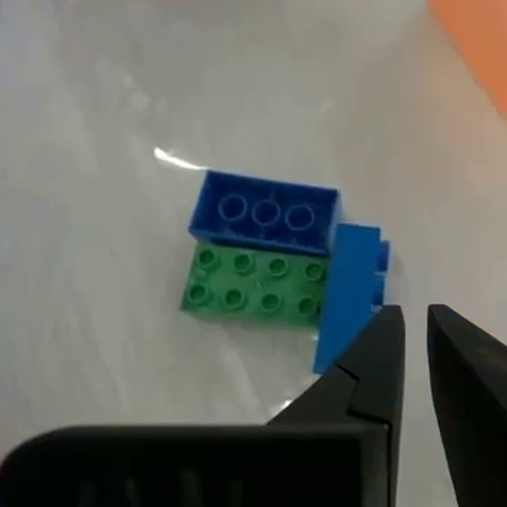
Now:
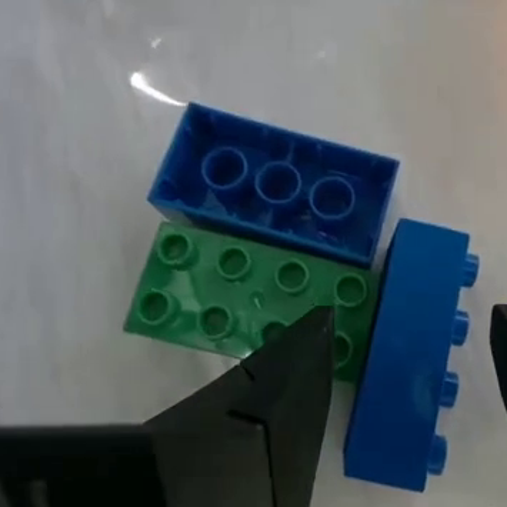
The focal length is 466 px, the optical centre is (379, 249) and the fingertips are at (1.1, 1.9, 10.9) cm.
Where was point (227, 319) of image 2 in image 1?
[241, 296]
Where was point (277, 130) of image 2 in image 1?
[262, 180]
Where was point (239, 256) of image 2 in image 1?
[245, 258]
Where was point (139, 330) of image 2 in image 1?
[189, 308]
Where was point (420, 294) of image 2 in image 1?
[354, 264]
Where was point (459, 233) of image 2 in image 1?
[373, 228]
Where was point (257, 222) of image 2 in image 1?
[255, 236]
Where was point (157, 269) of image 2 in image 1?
[197, 271]
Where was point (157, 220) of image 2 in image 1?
[194, 242]
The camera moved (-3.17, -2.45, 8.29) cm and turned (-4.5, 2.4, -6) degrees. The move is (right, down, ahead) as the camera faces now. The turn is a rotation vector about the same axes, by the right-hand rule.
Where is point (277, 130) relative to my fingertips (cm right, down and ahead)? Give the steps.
Same point in image 1: (262, 180)
Lens distortion: small
With the camera's turn undone = (262, 180) rotated by (4.5, -2.4, 6) degrees = (249, 128)
Shift in x = 249 - 277 = -28 px
Pixels from centre = 249 - 379 = -130 px
Depth = (focal length · move right - pixels from centre · move ahead) / shift = (466 · (-3.17) - (-130) · 8.29) / (-28) = (-1477.22 - (-1077.7)) / (-28) = -399.52 / (-28) = 14.3 cm
Right of the camera = (x - centre x) · depth / focal length = (277 - 379) · 14.3 / 466 = -3.1 cm
Down from the camera = (y - centre y) · depth / focal length = (130 - 249) · 14.3 / 466 = -3.7 cm
Offset = (right, down, depth) - fingertips = (-3.1, -3.7, 14.3) - (1.1, 1.9, 10.9) = (-4.2, -5.6, 3.4) cm
Between the fingers? no
